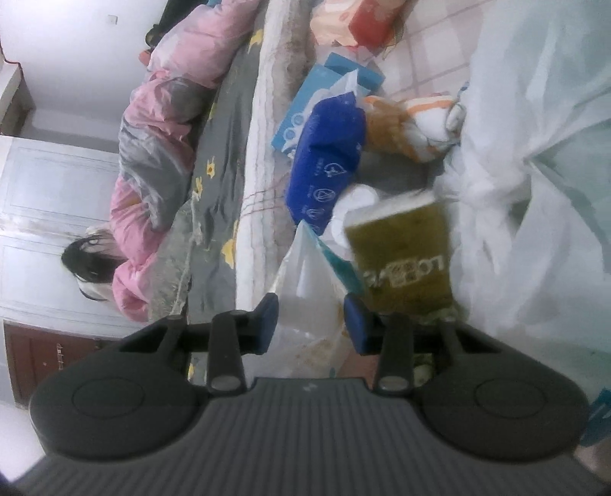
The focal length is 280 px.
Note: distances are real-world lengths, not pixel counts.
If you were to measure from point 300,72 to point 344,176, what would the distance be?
0.898 ft

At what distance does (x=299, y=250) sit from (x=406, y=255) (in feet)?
0.17

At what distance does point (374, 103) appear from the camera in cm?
23.1

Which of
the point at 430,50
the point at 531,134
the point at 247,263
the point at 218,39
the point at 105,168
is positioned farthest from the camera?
the point at 105,168

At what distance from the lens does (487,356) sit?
0.197 ft

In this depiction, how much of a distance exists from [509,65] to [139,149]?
1.04 meters

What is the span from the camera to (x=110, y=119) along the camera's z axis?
2.75 m

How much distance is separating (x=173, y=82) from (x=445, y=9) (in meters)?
0.87

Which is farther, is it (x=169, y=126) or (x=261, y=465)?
(x=169, y=126)

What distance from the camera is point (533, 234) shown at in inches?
2.69

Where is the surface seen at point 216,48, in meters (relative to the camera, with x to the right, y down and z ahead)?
(-0.261, -0.526, 0.635)

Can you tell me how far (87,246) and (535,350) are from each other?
1633 mm

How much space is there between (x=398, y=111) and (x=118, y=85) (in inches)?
131.51

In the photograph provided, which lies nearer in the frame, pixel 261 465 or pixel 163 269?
pixel 261 465

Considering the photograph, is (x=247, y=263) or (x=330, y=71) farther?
(x=247, y=263)

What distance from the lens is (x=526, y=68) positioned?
0.06 m

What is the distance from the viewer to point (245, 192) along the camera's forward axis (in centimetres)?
37.0

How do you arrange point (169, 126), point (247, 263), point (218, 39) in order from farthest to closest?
point (169, 126)
point (218, 39)
point (247, 263)

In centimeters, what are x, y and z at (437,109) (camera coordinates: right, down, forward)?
(8.7, -8.7, 16.8)

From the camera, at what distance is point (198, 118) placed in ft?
2.98

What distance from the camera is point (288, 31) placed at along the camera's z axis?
39.5 cm

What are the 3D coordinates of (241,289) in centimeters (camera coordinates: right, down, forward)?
(-8.3, 6.3, 33.4)

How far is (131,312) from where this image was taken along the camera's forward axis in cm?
105.1
